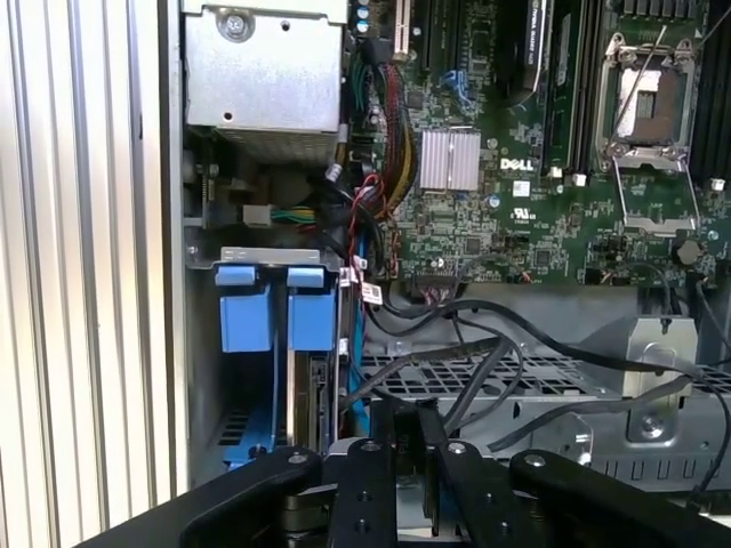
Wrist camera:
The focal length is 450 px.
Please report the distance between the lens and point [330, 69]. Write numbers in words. one hundred eighty-seven millimetres
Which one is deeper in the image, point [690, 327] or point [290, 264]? point [690, 327]
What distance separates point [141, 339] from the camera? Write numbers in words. three hundred fifty-one millimetres
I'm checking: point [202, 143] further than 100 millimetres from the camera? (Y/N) Y
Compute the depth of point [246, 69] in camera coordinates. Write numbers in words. one hundred eighty-three millimetres
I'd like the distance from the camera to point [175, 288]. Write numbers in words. one hundred eighty-eight millimetres
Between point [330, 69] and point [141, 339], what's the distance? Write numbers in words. two hundred sixty-six millimetres
